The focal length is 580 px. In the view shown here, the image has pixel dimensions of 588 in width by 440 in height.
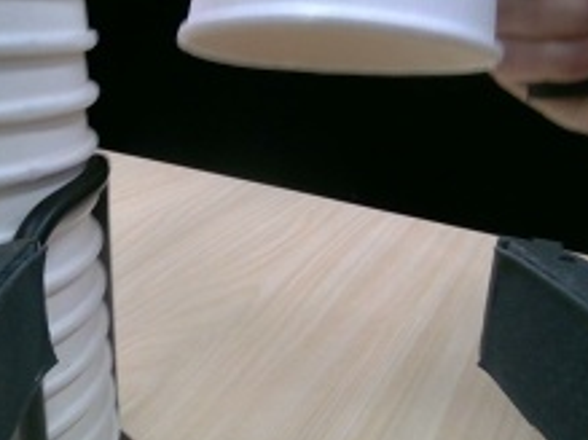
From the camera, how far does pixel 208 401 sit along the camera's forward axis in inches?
10.42

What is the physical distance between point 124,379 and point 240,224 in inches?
8.77

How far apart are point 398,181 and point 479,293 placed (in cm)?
29.4

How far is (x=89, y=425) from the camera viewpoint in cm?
15.9

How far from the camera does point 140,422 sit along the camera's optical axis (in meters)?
0.244

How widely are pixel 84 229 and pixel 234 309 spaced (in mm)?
205

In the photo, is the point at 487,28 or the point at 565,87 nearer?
the point at 487,28

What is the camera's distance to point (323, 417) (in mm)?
266

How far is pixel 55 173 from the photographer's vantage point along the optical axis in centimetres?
12.8

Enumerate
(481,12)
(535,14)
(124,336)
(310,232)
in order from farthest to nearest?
(310,232) → (124,336) → (535,14) → (481,12)

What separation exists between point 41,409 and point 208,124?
669 mm

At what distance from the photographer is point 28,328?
8.7 cm

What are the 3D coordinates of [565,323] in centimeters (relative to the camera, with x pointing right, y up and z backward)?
(3.7, -1.4, -8.6)

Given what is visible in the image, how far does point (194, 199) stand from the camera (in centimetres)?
52.2

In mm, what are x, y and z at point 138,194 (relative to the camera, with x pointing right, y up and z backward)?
(-143, 23, -521)

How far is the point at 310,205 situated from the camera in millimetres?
547

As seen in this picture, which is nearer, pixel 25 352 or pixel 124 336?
pixel 25 352

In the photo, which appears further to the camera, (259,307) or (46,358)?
(259,307)

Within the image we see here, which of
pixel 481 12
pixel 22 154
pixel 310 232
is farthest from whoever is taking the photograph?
pixel 310 232

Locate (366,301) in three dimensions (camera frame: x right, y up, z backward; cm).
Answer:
(4.4, -5.2, -37.7)

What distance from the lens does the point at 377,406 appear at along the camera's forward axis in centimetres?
28.0

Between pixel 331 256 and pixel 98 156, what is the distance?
0.996ft
